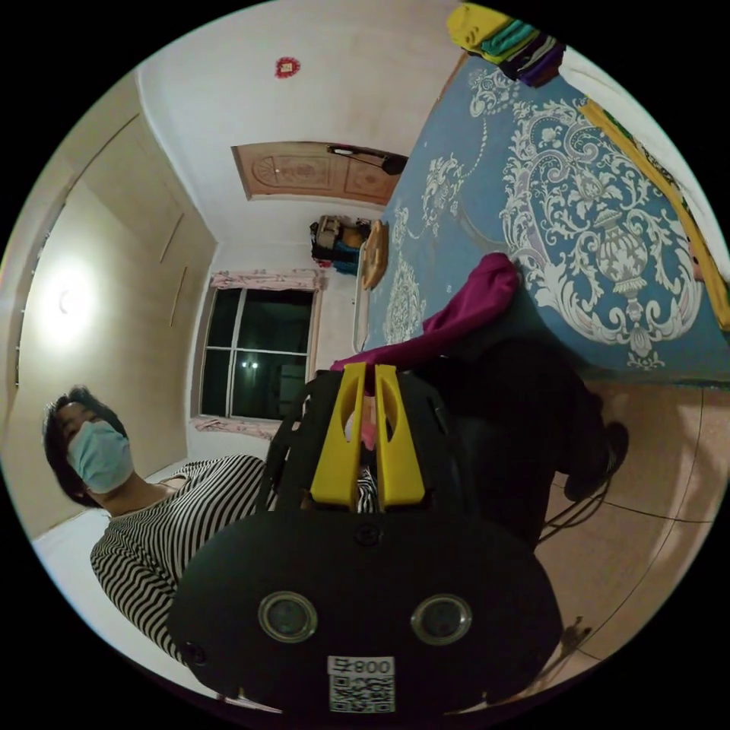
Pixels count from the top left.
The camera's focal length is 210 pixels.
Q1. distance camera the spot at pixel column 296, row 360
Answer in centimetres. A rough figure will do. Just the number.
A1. 440

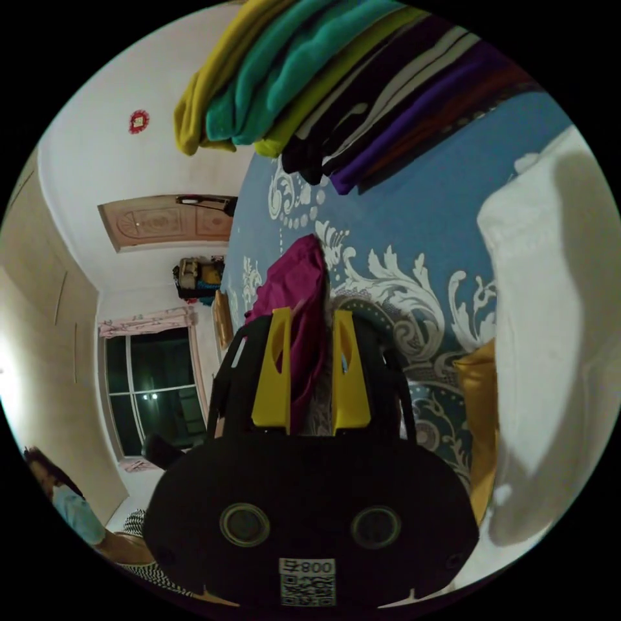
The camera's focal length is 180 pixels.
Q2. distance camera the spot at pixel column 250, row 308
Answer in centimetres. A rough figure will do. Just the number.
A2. 71

